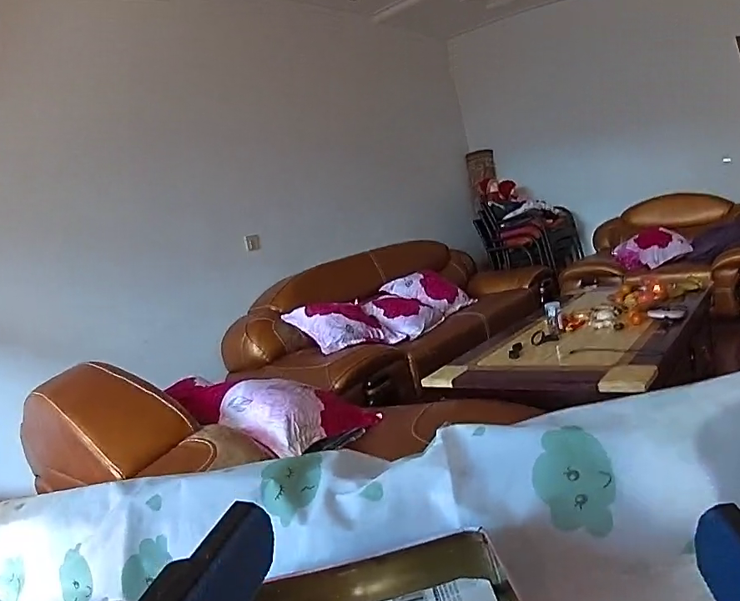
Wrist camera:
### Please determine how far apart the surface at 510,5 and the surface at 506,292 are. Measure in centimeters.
around 266 cm

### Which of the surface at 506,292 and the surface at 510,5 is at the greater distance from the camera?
the surface at 510,5

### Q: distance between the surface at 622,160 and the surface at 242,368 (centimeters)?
around 334 cm

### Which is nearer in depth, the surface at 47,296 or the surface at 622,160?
the surface at 47,296

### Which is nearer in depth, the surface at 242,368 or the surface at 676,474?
the surface at 676,474

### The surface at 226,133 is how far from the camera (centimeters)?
around 292 cm

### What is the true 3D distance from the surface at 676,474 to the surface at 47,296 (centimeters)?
around 256 cm

